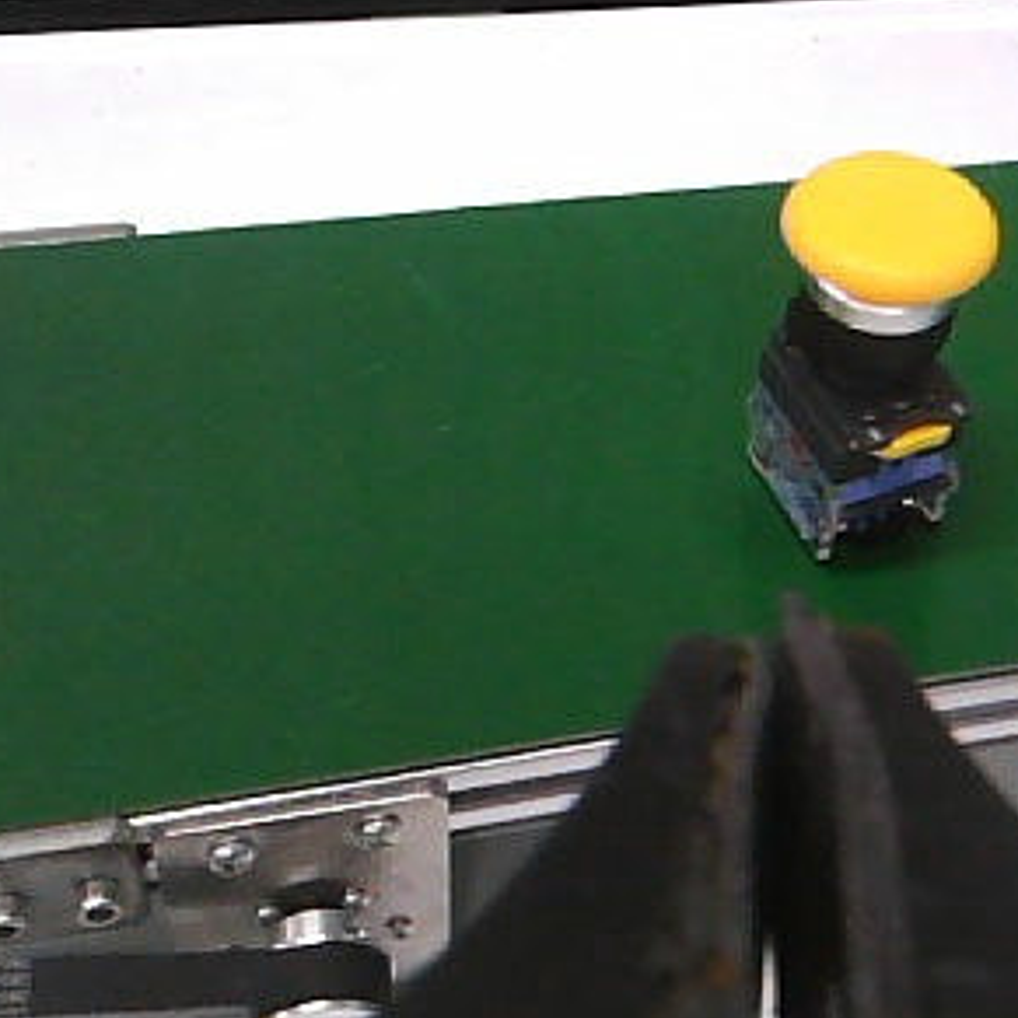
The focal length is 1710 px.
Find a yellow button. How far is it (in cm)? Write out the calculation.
Location: (886, 232)
Opposite edges: (781, 230), (998, 230)
Apparent size = 998 - 781 = 217 px
Physical size ≈ 3.7 cm
Distance = focal length * physical size / apparent size = 1710 * 3.7 / 217 = 29.2 cm
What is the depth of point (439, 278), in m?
0.387
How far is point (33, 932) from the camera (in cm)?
28.5
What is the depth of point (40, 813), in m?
0.286
